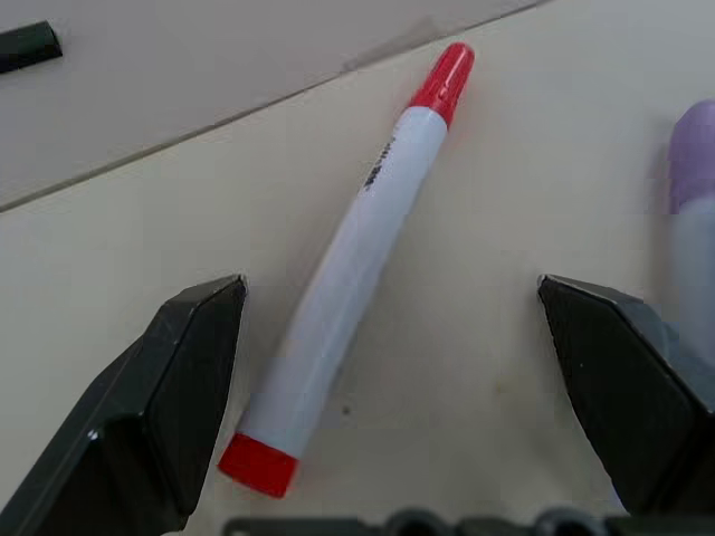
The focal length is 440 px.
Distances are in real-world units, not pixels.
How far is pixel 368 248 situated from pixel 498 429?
4.7 centimetres

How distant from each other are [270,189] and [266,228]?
0.49 inches

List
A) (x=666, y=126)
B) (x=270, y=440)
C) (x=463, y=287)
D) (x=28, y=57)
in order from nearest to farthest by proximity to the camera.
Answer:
(x=270, y=440), (x=463, y=287), (x=666, y=126), (x=28, y=57)

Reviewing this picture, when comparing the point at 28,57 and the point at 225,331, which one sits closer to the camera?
the point at 225,331

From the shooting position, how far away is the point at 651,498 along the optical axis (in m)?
0.064

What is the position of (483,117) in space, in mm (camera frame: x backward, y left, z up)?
(-128, -37, 45)

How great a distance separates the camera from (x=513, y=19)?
0.151 metres

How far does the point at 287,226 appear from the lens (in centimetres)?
11.3

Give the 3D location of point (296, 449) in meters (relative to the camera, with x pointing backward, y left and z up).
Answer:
(-0.084, 0.011, -0.034)

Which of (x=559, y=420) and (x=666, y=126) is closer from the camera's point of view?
(x=559, y=420)

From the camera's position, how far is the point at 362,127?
0.418ft

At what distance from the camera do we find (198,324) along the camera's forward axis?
0.244ft

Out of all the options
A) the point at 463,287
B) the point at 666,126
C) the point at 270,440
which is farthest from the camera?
the point at 666,126

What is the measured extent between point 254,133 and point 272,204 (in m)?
0.027

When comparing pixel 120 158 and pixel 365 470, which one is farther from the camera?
pixel 120 158

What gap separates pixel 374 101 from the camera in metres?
0.133

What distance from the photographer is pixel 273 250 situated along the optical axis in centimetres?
11.0

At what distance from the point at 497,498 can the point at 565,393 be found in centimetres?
2.5

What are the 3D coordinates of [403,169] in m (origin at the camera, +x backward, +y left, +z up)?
(-0.109, -0.012, 0.025)

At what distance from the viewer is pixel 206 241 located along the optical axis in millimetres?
112

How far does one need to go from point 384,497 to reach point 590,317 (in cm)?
5.1

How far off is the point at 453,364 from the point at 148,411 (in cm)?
6.2

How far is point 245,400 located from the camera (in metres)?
0.093
